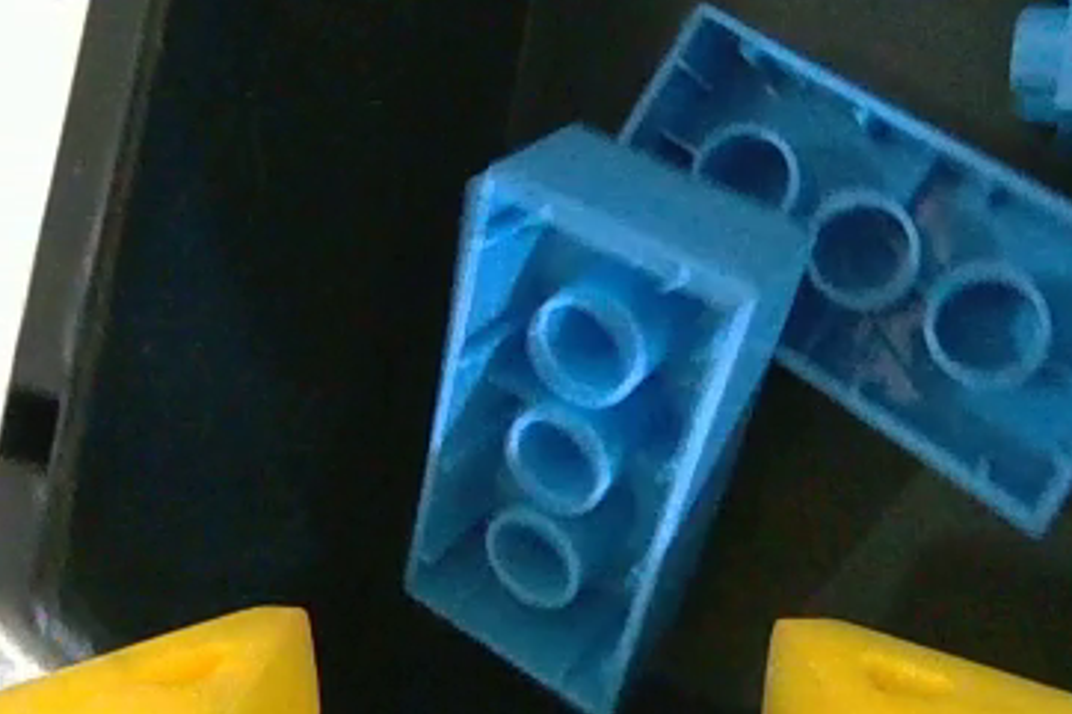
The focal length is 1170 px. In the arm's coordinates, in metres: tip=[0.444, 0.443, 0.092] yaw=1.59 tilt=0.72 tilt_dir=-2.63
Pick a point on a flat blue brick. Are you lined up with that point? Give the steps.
Flat blue brick: at (922, 271)
Going straight down, the gripper lands at: (693, 606)
Gap right in the picture ≈ 0.028 m
Gap up in the picture ≈ 0.037 m
Picture right, in the arm's axes = (cos(yaw), sin(yaw)) = (cos(1.59), sin(1.59)) = (-0.019, 1.000)
Picture up, in the arm's axes = (-sin(yaw), cos(yaw)) = (-1.000, -0.019)
Move = gap right * picture right + gap up * picture up = 0.028 * (-0.019, 1.000) + 0.037 * (-1.000, -0.019) = (-0.038, 0.027) m
New position = tip + move = (0.444, 0.443) + (-0.038, 0.027) = (0.406, 0.470) m
Distance to move = sqrt((-0.038)^2 + 0.027^2) = 0.047 m
Lined up (within 0.02 m)? 0.047 >= 0.02, so no
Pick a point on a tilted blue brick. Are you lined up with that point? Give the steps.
Tilted blue brick: at (596, 410)
Going straight down, the gripper lands at: (693, 606)
Gap right in the picture ≈ -0.007 m
Gap up in the picture ≈ 0.021 m
Picture right, in the arm's axes = (cos(yaw), sin(yaw)) = (cos(1.59), sin(1.59)) = (-0.019, 1.000)
Picture up, in the arm's axes = (-sin(yaw), cos(yaw)) = (-1.000, -0.019)
Move = gap right * picture right + gap up * picture up = -0.007 * (-0.019, 1.000) + 0.021 * (-1.000, -0.019) = (-0.021, -0.007) m
New position = tip + move = (0.444, 0.443) + (-0.021, -0.007) = (0.423, 0.436) m
Distance to move = sqrt((-0.021)^2 + (-0.007)^2) = 0.022 m
Lined up (within 0.02 m)? 0.022 >= 0.02, so no
